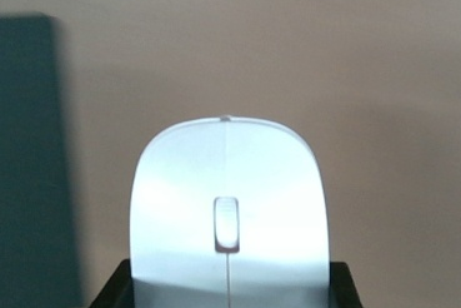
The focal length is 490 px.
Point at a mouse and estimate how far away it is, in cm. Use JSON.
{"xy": [230, 236], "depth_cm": 13.0}
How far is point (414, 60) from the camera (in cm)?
27.0
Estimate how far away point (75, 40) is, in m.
0.289
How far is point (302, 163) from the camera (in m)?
0.130
